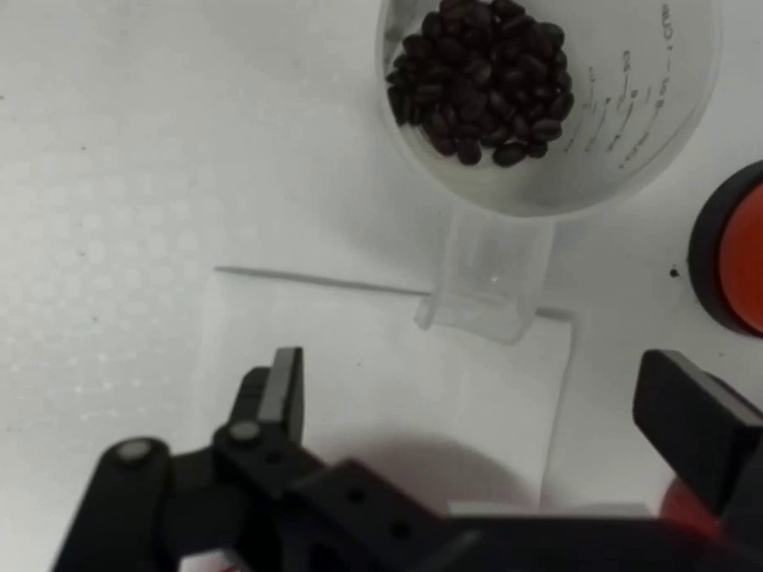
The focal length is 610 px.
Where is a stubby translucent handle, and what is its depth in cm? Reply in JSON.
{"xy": [482, 301], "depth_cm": 24.5}
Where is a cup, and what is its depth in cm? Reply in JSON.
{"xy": [642, 43], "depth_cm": 17.9}
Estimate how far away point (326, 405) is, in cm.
25.3
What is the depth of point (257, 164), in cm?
23.7
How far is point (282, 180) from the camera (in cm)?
23.8
